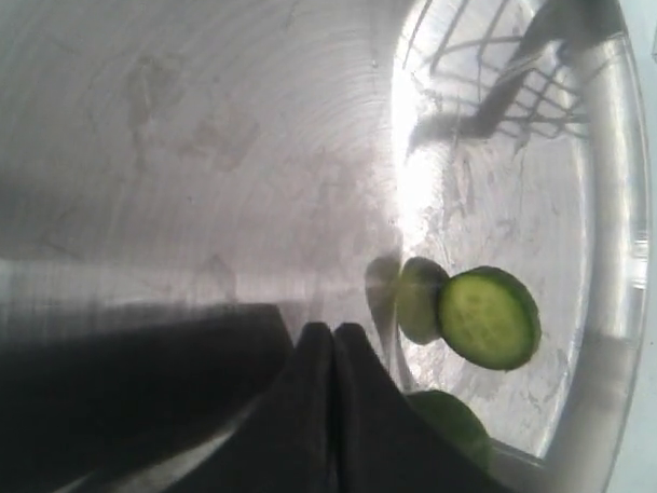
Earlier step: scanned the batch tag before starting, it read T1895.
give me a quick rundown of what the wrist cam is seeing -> A shiny round metal dish fills most of the view, with green slices that look like cucumber near its rim on the right. The dark gripper reaches in from the bottom, and the metal shows reflections and a few smudges.
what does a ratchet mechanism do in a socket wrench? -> Lets it drive in one direction only
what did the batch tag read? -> The batch tag read T1895.
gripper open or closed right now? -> It looks closed, with the finger tips together.
Depth reading at the spot at pixel (332,396)? Roughly is fine. -> 9 centimetres.
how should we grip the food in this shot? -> Lightly, by the edges
